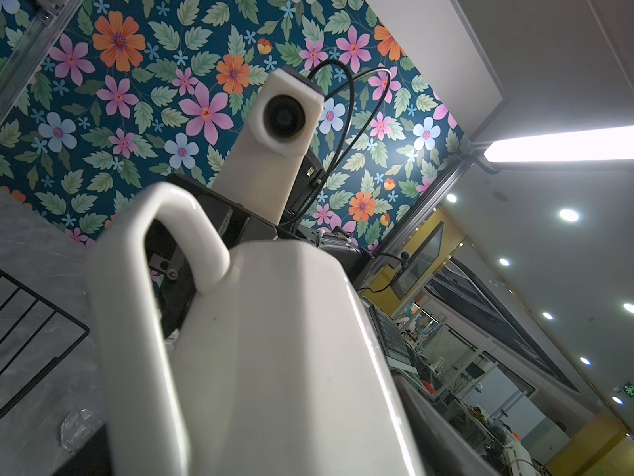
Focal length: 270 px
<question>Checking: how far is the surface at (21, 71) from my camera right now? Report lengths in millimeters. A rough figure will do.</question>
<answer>From where the picture was taken, the surface at (21, 71) is about 527 mm away.</answer>
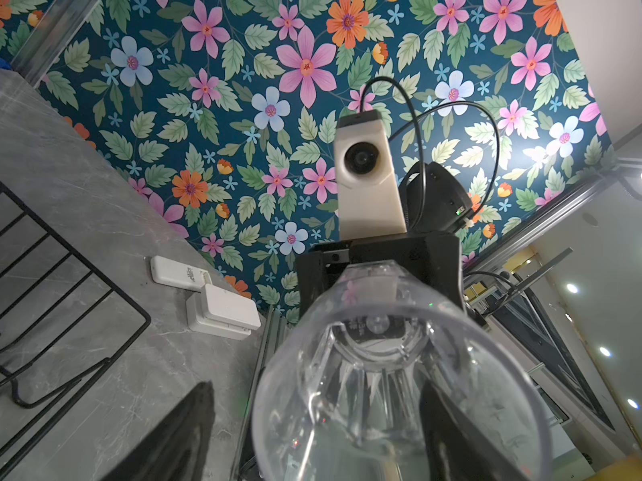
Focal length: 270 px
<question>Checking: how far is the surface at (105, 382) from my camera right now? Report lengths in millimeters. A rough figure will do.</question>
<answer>From where the picture was taken, the surface at (105, 382) is about 326 mm away.</answer>
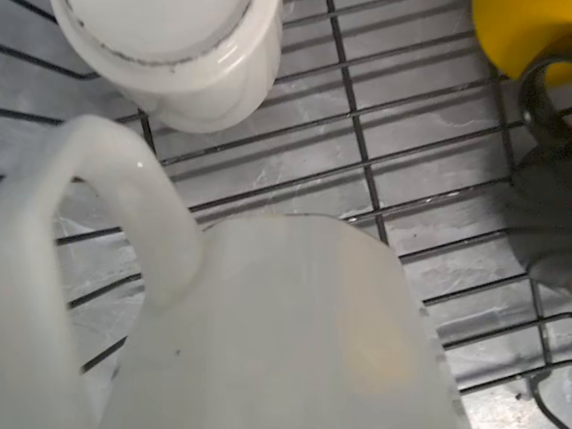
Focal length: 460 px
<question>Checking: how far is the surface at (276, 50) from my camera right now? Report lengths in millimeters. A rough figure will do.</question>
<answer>From where the picture was taken, the surface at (276, 50) is about 203 mm away.</answer>
